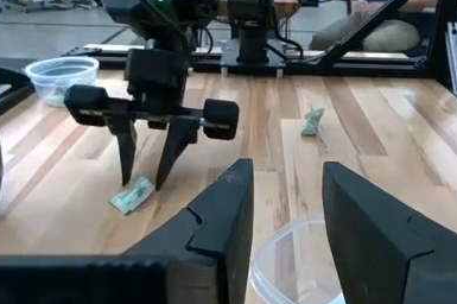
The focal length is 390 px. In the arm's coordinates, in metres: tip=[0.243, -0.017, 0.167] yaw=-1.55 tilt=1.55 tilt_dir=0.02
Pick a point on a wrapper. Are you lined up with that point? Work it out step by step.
Wrapper: pixel (132, 194)
Going straight down, the gripper lands: below the picture
Offset right in the picture ≈ -0.137 m
Offset up in the picture ≈ 0.242 m
Picture right, in the arm's axes = (cos(yaw), sin(yaw)) = (cos(-1.55), sin(-1.55)) = (0.021, -1.000)
Picture up, in the arm's axes = (-sin(yaw), cos(yaw)) = (1.000, 0.021)
Move = offset right * picture right + offset up * picture up = -0.137 * (0.021, -1.000) + 0.242 * (1.000, 0.021) = (0.239, 0.142) m
Goal = tip + move = (0.243, -0.017) + (0.239, 0.142) = (0.482, 0.125) m
Distance to move = sqrt(0.239^2 + 0.142^2) = 0.278 m
Lined up (within 0.02 m)? 0.278 >= 0.02, so no
